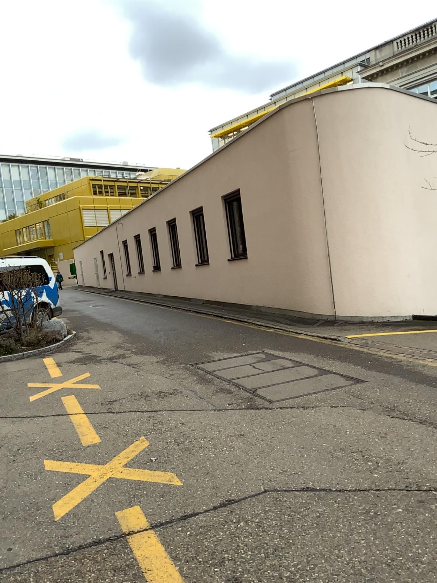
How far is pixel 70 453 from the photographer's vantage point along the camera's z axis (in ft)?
12.5

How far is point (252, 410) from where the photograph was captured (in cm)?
448

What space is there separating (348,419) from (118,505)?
203 centimetres

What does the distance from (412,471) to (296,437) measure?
935 millimetres

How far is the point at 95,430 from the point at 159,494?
140cm

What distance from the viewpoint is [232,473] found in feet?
10.5

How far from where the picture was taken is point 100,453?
12.3 ft

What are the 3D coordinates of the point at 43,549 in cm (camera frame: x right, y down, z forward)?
(-90, 137, 251)

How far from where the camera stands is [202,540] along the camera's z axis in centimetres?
248

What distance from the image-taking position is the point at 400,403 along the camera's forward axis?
14.1 ft

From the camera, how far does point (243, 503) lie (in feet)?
9.17

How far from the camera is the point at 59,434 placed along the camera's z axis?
4.16 metres

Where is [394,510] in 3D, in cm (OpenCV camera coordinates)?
(95, 122, 262)

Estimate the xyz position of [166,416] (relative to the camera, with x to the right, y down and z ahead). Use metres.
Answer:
(-0.47, 1.21, 4.45)

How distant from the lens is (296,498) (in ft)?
9.20
